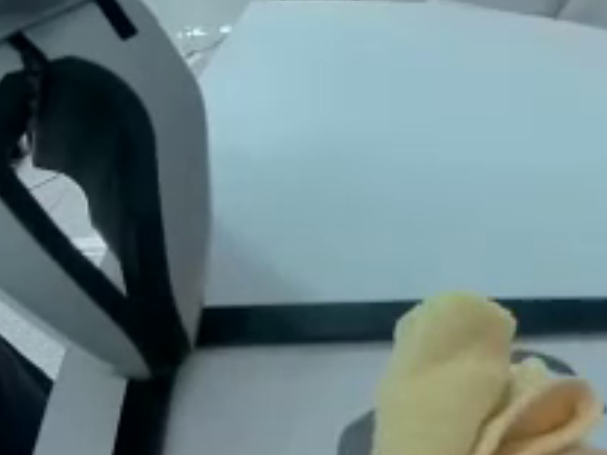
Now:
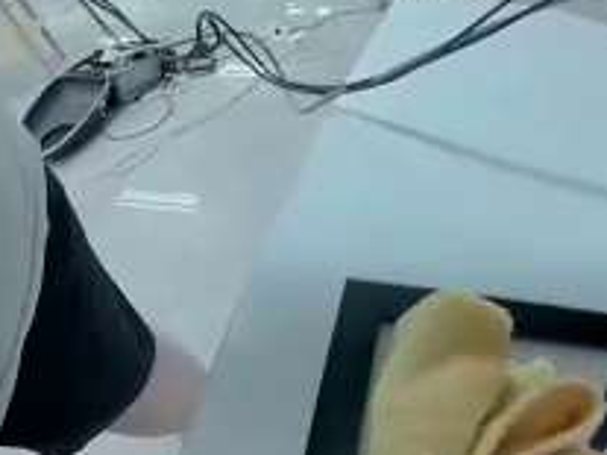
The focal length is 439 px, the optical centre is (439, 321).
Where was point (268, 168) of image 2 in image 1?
hidden
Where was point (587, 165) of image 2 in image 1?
[429, 149]
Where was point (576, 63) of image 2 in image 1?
[429, 48]
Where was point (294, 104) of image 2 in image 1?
hidden
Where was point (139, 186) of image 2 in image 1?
hidden
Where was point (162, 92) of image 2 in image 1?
hidden
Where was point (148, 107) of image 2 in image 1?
hidden
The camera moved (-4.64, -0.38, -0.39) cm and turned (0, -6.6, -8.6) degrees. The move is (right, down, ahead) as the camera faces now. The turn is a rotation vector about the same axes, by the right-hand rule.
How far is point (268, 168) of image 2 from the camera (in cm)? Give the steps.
In image 1: hidden, so can't triangulate
Estimated depth ~ 123.6 cm
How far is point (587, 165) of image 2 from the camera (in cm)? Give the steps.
In image 1: (429, 149)
Lens distortion: too large to triangulate
Estimated depth ~ 22.4 cm
